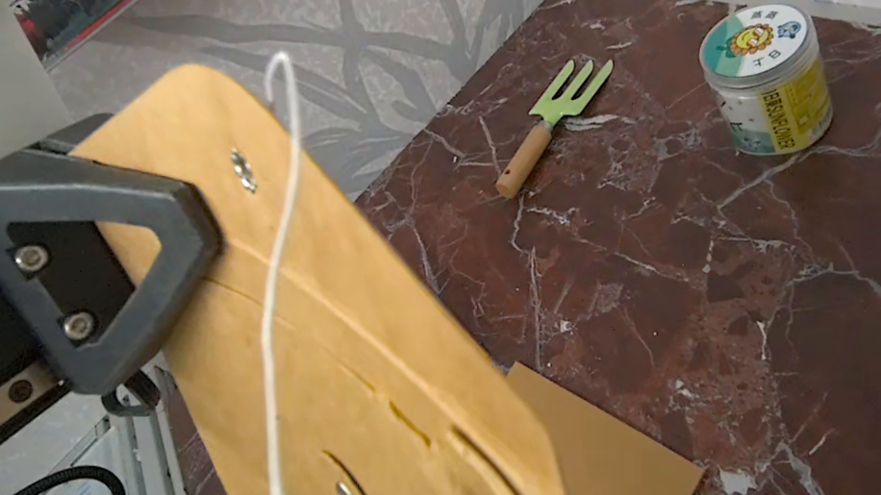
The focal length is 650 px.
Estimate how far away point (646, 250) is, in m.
0.539
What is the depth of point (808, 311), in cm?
43.9
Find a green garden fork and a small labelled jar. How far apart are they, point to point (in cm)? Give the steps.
Green garden fork: at (565, 98), depth ~ 70.6 cm
Small labelled jar: at (764, 69), depth ~ 47.6 cm
Difference across the image ~ 12.4 cm
Depth difference = 70.6 - 47.6 = 23.0 cm
Total distance = sqrt(difference across the image**2 + depth difference**2) = sqrt(12.4**2 + 23.0**2) = 26.1 cm
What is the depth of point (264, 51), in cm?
76.4
